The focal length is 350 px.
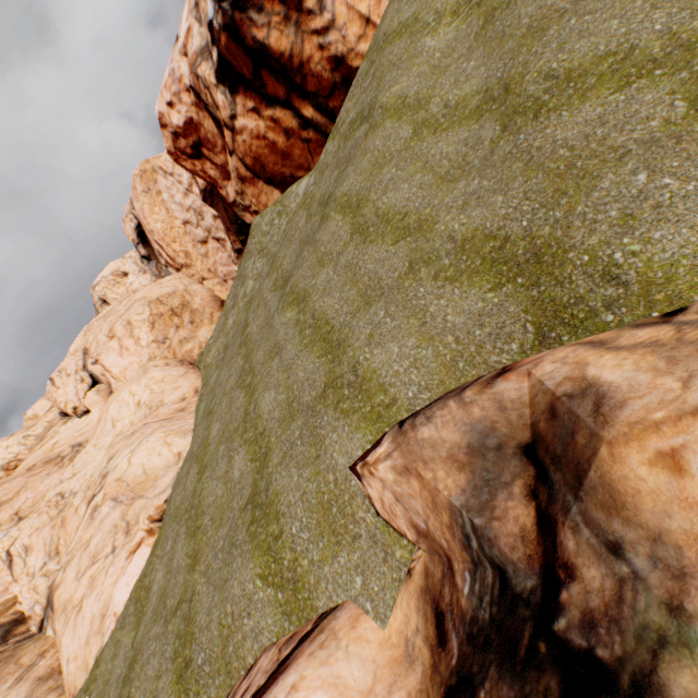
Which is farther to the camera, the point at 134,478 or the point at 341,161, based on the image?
the point at 134,478

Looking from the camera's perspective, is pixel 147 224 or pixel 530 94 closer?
pixel 530 94

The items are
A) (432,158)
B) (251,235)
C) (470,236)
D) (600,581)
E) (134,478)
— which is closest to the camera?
(600,581)

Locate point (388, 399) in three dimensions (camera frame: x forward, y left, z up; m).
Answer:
(5.88, -0.67, -0.85)

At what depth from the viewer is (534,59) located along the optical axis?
662cm

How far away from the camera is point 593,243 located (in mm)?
4234

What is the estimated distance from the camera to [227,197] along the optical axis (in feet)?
99.8

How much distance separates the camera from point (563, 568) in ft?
8.54

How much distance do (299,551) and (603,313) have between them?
551 cm

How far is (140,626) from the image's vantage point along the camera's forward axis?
9414 mm

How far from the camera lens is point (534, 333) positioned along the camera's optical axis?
4.55 metres

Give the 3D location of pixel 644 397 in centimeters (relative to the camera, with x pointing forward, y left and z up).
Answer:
(246, -208, -34)

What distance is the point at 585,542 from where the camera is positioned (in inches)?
97.9

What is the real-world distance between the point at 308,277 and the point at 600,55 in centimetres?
782

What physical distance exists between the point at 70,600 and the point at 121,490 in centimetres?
409

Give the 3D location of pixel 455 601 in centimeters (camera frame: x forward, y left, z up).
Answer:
(358, -109, -259)

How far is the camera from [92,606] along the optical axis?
12.6m

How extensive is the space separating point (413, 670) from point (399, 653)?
11.6 inches

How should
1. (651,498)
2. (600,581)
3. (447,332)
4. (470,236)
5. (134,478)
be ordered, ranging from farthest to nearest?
(134,478) → (470,236) → (447,332) → (600,581) → (651,498)

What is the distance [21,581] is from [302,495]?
69.9 feet

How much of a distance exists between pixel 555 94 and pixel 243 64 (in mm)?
20646

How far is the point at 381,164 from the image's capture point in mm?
9789

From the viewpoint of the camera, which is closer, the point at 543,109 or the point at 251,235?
the point at 543,109
